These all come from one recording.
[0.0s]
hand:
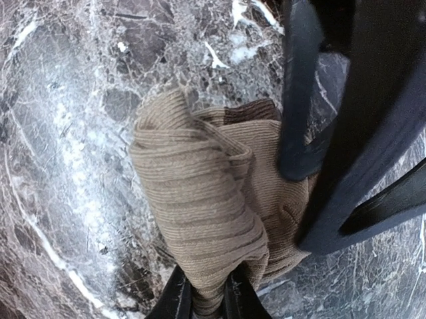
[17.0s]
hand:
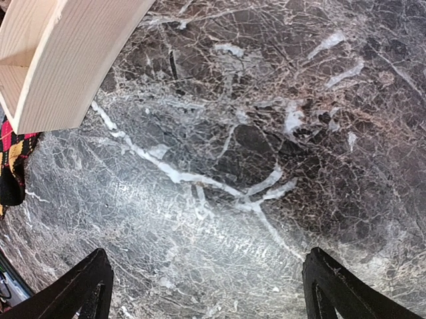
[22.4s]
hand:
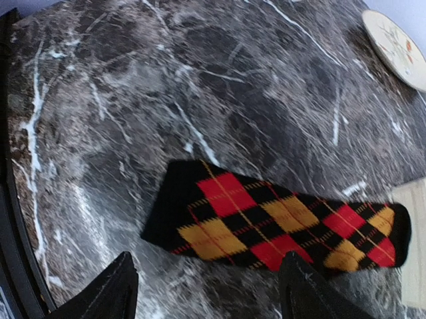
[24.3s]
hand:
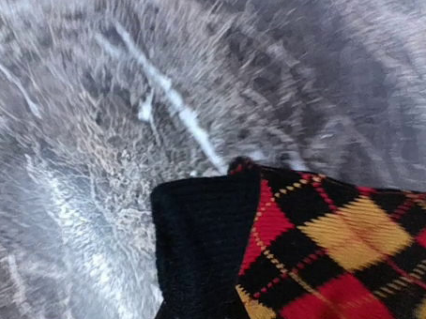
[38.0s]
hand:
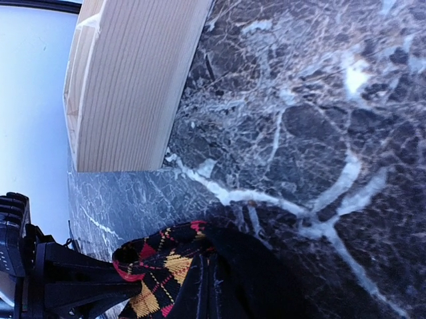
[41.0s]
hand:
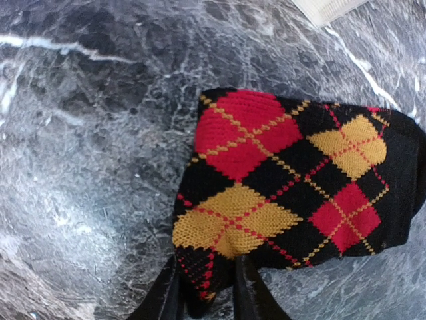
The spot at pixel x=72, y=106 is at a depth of 9.0 centimetres.
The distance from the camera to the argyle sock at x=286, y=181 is 9.2 centimetres.
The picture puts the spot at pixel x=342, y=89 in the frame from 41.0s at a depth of 11.4 centimetres.
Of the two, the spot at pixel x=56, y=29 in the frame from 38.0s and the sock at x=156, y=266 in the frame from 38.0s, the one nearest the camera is the sock at x=156, y=266 in the frame from 38.0s.
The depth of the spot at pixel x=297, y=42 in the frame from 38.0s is 6.9 centimetres.
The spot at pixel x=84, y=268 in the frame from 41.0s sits 8.8 centimetres from the camera.
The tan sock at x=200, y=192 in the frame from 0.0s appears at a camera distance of 6.8 centimetres.
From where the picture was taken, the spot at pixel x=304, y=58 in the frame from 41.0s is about 11.0 centimetres away.
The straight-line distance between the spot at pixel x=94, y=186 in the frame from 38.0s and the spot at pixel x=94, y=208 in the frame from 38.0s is 3.3 centimetres.
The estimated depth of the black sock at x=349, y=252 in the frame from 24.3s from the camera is 13.1 centimetres.
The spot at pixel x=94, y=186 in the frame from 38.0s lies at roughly 29.6 centimetres from the camera.
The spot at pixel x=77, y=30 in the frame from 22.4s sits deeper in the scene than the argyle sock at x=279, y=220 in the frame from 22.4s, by 4.0 centimetres.
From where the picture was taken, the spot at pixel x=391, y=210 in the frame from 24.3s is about 13.5 centimetres away.
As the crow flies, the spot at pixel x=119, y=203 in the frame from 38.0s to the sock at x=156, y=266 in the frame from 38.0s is 10.1 centimetres.
